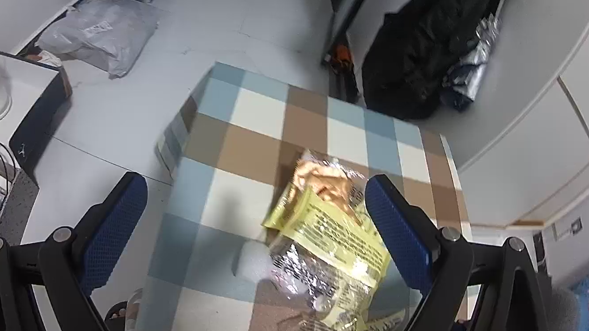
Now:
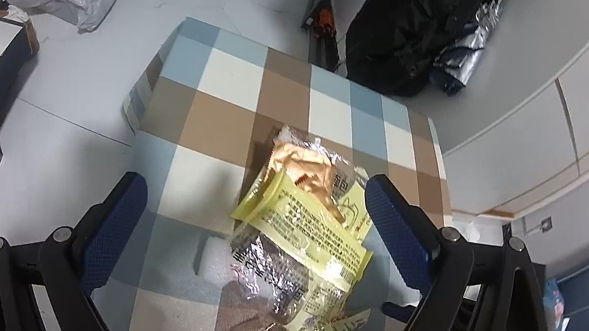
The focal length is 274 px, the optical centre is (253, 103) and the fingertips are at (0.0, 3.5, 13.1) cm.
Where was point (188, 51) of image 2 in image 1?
[219, 91]
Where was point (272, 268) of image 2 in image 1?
[307, 270]
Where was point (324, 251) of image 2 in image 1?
[350, 253]
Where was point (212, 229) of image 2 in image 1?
[246, 236]
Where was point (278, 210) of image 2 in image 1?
[307, 221]
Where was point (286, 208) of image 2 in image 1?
[315, 219]
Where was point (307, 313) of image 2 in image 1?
[340, 308]
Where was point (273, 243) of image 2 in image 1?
[306, 249]
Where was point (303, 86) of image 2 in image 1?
[321, 115]
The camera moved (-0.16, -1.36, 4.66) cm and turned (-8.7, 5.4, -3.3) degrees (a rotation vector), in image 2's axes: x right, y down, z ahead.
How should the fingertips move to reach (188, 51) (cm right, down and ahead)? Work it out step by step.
In image 1: (219, 91)
Lens distortion: small
Corrected for the turn = (219, 91) rotated by (8.7, -5.4, 3.3) degrees = (193, 45)
Disparity in y = 45 - 51 = -6 px, too small to triangulate
Estimated depth: about 27.9 cm
Right of the camera: about -6.9 cm
Down from the camera: about -5.4 cm
From the fingertips = (right, down, depth) - fingertips = (-6.9, -5.4, 27.9) - (0.0, 3.5, 13.1) = (-6.9, -8.9, 14.8) cm
Between the fingers? no
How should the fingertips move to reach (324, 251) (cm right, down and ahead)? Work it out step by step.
In image 1: (350, 253)
Lens distortion: too large to triangulate
Estimated depth: about 18.6 cm
Right of the camera: about 5.5 cm
Down from the camera: about 11.6 cm
From the fingertips = (right, down, depth) - fingertips = (5.5, 11.6, 18.6) - (0.0, 3.5, 13.1) = (5.5, 8.1, 5.5) cm
Between the fingers? no
